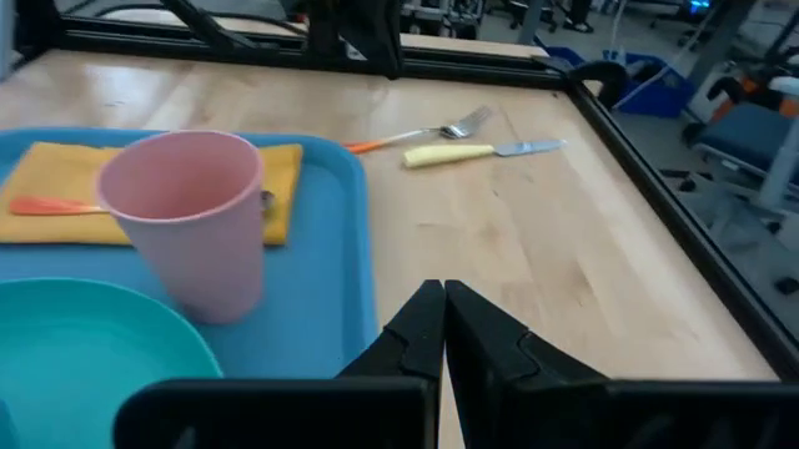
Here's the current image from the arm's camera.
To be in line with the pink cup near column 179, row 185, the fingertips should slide 14.9 cm left.
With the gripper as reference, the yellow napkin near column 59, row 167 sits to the left.
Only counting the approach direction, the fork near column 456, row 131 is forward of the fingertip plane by 40.3 cm.
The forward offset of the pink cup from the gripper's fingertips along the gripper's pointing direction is 14.9 cm.
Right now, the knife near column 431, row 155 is 34.2 cm from the gripper tips.
